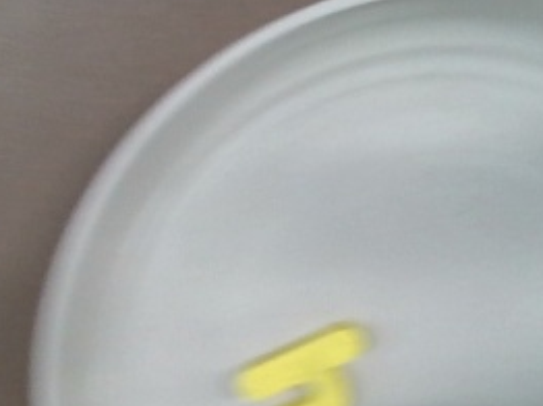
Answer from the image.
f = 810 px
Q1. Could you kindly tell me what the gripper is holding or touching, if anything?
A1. Can't tell; no gripper in view

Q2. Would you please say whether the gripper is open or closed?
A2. The gripper isn't visible in this photo, so I can't tell.

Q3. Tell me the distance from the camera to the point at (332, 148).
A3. 0.196 m

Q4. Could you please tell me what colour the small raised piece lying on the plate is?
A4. Bright yellow

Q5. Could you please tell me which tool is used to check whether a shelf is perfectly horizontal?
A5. A spirit level

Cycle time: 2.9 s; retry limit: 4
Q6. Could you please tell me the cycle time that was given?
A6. 2.9 s

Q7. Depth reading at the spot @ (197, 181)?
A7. 0.194 m

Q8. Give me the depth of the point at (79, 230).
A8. 0.183 m

